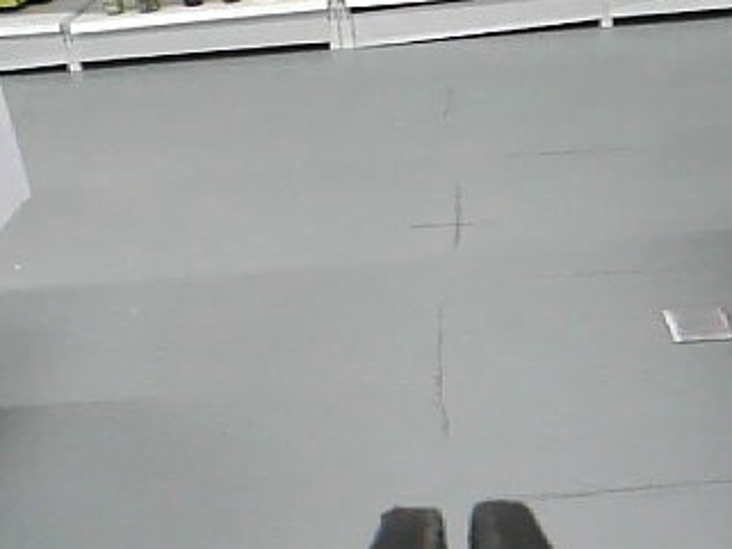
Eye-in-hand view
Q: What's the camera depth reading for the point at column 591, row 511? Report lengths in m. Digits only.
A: 1.59
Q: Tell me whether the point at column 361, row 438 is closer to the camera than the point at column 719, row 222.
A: yes
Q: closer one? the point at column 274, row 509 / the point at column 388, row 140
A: point at column 274, row 509
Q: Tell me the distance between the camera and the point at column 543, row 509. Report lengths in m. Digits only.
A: 1.60
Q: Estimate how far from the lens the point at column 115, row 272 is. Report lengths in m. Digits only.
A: 2.52
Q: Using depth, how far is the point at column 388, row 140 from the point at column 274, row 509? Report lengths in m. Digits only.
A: 1.61
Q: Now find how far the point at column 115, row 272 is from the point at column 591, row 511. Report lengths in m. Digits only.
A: 1.32
